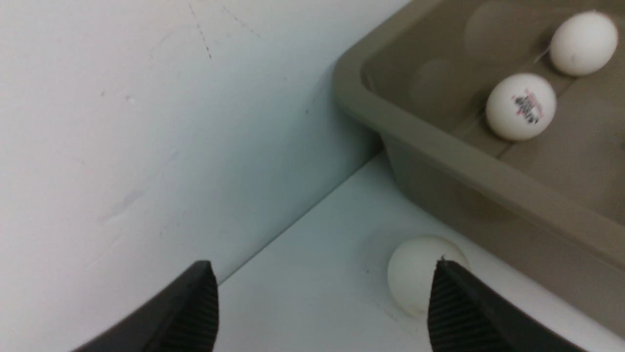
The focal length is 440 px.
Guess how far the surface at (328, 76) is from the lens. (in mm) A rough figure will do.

The surface at (328, 76) appears at a camera distance of 246 millimeters.

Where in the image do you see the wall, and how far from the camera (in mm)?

(122, 122), 174 millimeters

